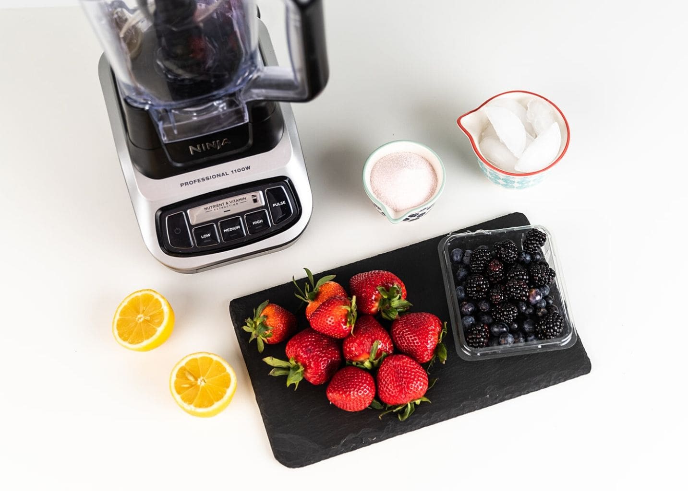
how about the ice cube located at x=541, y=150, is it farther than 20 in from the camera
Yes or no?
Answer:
Yes
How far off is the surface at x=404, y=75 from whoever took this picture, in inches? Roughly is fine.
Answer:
The camera is 42 in from the surface at x=404, y=75.
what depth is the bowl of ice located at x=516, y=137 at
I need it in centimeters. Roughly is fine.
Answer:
96 cm.
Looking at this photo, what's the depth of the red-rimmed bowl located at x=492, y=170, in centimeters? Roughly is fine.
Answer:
97 cm or so.
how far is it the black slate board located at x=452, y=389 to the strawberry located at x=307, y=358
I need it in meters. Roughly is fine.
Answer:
It's about 0.14 m.
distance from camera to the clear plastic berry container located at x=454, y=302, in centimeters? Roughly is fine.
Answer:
It's roughly 94 cm from the lens.
